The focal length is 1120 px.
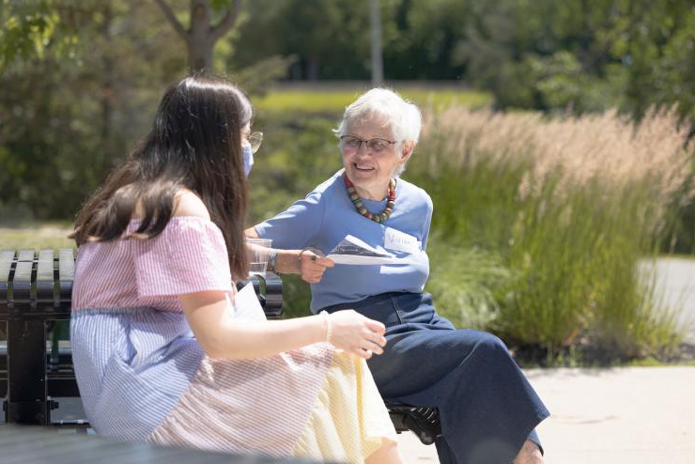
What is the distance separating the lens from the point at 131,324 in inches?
104

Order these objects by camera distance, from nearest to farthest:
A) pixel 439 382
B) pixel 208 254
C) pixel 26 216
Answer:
pixel 208 254 < pixel 439 382 < pixel 26 216

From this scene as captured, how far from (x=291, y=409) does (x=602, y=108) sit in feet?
65.0

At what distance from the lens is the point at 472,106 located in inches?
409

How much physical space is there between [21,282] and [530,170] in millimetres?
4613

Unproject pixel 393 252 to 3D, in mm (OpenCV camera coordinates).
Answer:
(146, 63, 3521)

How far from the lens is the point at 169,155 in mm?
2681

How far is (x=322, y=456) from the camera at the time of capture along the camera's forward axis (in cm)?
264

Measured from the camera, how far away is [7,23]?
633 cm

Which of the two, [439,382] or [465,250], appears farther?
[465,250]

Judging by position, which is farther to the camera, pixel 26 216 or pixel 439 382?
pixel 26 216

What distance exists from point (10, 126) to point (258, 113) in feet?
13.1

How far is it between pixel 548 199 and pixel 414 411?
3547mm

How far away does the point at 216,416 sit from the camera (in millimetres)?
2556

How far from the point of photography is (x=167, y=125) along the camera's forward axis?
2698 millimetres

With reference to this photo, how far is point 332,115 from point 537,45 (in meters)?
17.7

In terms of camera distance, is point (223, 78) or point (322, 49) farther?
point (322, 49)

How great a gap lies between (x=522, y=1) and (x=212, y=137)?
29.0 meters

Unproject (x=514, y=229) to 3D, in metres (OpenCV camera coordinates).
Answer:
(0.99, -0.01, 6.65)

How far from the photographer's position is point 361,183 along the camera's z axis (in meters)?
3.58

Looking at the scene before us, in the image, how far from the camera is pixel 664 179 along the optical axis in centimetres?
602

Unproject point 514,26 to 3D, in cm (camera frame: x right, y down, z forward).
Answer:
(765, -942, 5141)

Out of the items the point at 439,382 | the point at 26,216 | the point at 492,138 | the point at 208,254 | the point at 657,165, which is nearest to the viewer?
the point at 208,254
